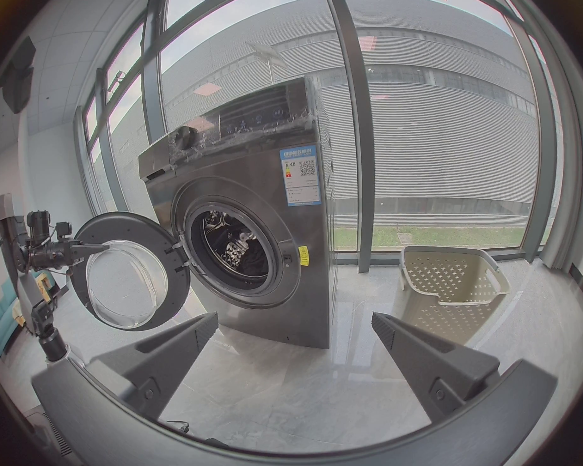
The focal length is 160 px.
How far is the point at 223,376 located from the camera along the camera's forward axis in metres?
0.49

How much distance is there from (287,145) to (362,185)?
0.57 metres

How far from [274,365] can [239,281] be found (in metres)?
0.36

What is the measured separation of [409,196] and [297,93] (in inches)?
31.88

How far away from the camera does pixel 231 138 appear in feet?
0.92

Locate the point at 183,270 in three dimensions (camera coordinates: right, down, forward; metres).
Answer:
(-0.375, 0.132, 0.501)

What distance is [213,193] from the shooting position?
371 mm

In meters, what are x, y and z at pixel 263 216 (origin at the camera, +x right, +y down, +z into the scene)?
(-0.063, -0.037, 0.362)

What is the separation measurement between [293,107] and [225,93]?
0.96m

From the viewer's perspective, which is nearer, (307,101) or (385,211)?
(307,101)

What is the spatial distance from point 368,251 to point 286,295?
0.60 metres

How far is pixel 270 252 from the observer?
40.5 cm

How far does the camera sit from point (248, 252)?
0.60 meters

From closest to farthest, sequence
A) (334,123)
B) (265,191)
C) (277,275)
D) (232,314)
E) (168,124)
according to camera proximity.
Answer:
(265,191)
(277,275)
(232,314)
(334,123)
(168,124)

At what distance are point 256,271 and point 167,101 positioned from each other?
1.52 meters

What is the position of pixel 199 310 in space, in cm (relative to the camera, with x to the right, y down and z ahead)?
(-54.1, 45.4, 83.7)

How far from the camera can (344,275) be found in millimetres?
948

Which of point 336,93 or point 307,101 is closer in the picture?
point 307,101

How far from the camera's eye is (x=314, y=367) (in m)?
0.51

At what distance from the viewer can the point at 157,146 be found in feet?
1.15

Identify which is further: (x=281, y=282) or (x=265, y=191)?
(x=281, y=282)

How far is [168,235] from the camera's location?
460 mm

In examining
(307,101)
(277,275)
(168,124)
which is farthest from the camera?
(168,124)
